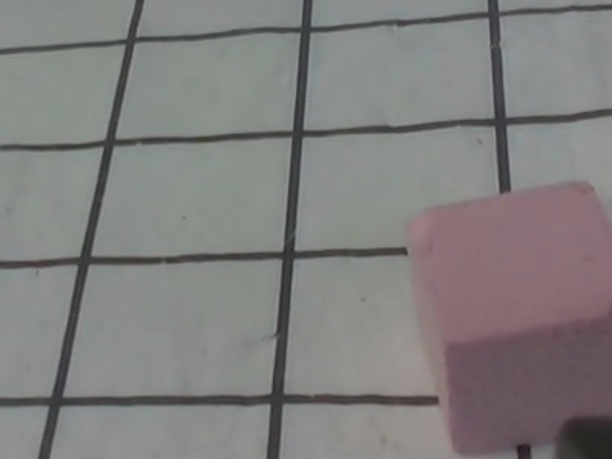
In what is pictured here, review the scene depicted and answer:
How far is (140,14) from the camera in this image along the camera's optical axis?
38.6 cm

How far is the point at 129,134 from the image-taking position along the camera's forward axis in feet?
1.159

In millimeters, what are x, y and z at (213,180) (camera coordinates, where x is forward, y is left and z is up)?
(338, 22, 12)

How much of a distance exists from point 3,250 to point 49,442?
5.9 centimetres

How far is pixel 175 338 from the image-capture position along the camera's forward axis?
306mm

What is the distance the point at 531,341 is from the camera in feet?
0.838

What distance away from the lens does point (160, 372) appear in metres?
0.300

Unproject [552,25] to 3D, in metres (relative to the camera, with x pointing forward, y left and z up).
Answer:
(0.361, -0.062, 0.052)

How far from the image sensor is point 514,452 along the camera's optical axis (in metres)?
0.278

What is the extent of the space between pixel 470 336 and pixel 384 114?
104 mm

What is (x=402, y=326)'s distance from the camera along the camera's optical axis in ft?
0.989

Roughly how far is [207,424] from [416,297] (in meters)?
0.053

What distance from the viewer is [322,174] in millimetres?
336

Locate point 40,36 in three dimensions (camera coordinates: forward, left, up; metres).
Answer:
(0.386, 0.075, 0.055)

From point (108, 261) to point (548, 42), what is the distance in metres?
0.124

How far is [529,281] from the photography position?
261mm
